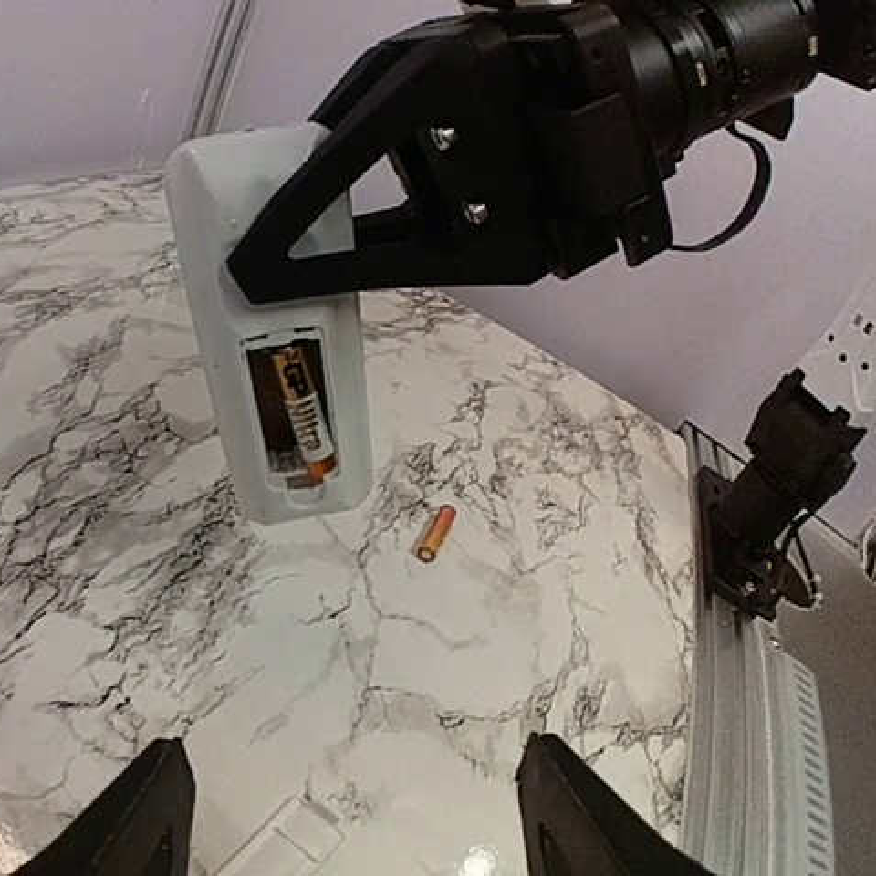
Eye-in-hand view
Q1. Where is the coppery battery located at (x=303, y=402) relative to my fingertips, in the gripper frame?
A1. 1.5 centimeters to the left; 2.5 centimeters up; 11.1 centimeters forward.

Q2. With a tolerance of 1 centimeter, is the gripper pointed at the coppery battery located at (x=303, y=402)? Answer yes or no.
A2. No.

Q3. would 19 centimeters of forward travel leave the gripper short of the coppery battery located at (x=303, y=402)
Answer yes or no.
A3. No.

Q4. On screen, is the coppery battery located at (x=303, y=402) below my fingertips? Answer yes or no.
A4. No.

